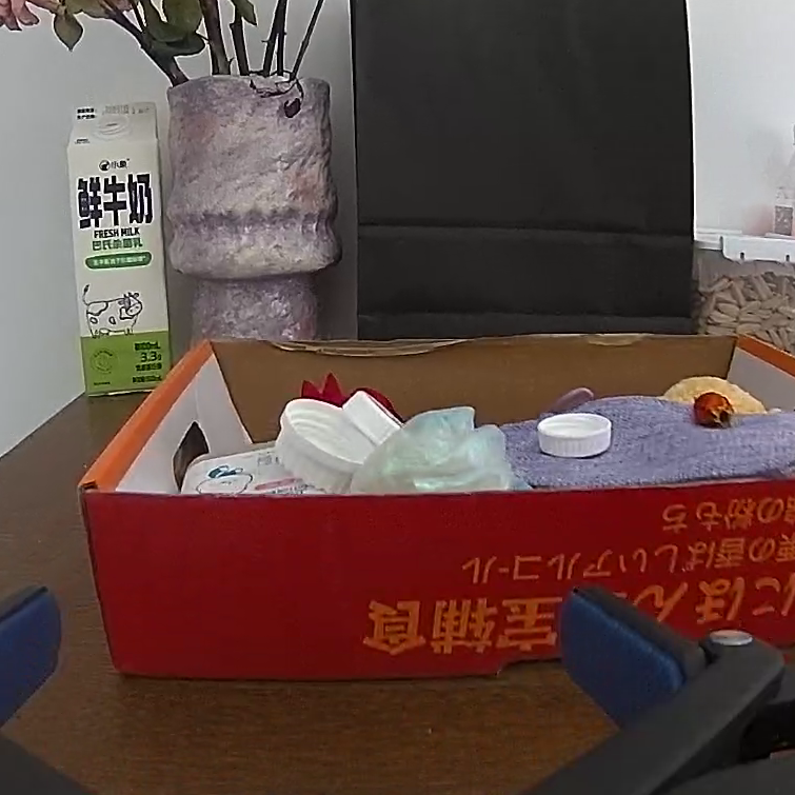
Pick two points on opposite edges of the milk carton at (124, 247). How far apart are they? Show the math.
Real span: about 7.0 cm
Edges: (74, 251), (163, 245)
Span in the image = sqrt((163 - 74)^2 + (251 - 245)^2) = 89 px
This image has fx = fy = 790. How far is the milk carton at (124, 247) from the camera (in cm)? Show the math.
Depth = focal length * real span / span in the image = 790 * 7.0 / 89 = 62.1 cm
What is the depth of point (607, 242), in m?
0.537
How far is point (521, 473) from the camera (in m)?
0.282
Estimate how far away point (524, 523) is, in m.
0.226
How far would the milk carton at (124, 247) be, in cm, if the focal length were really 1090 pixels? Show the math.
Depth = focal length * real span / span in the image = 1090 * 7.0 / 89 = 85.7 cm
